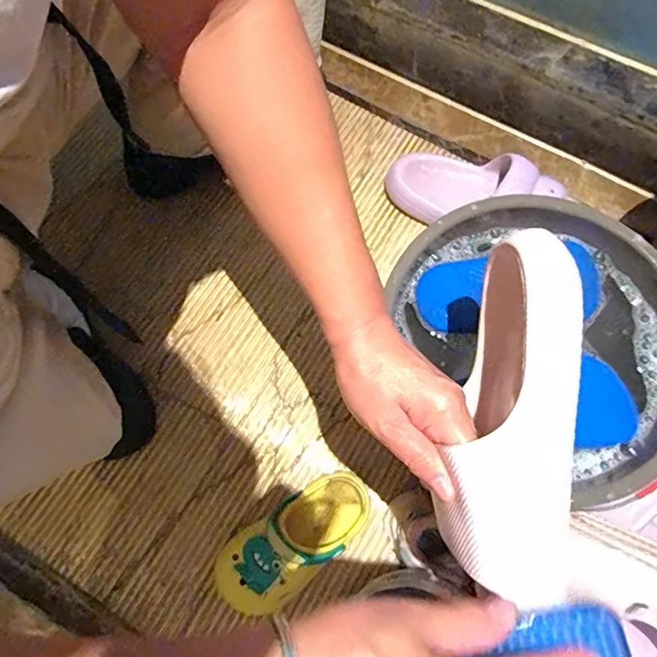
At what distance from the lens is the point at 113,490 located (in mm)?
537

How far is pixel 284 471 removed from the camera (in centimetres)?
54.5

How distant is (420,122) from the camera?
718 millimetres

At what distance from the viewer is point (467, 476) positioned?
0.929 ft

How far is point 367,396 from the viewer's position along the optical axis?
11.88 inches

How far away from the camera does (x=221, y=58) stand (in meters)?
0.275

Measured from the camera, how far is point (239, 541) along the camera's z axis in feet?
1.612

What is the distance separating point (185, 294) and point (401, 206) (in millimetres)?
306

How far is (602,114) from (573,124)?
41mm

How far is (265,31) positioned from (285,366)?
0.384 metres

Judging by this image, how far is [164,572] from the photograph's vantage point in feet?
1.656

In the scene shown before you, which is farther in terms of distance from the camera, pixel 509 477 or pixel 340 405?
pixel 340 405

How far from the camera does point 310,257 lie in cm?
31.3

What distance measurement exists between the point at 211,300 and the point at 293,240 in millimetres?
323

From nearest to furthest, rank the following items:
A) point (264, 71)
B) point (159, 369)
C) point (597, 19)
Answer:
point (264, 71), point (159, 369), point (597, 19)

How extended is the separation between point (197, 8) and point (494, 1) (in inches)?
21.03

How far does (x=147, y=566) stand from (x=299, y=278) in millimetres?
379

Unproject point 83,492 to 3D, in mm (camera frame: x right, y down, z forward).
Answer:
(-272, 182, 533)

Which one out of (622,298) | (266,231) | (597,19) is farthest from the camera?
(597,19)

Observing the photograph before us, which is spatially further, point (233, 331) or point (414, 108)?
point (414, 108)

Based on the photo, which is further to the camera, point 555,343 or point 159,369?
point 159,369

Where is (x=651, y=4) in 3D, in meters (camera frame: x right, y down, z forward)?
(0.395, -0.396, 0.589)

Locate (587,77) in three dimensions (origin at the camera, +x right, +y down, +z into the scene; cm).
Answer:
(31.9, -30.9, 59.1)
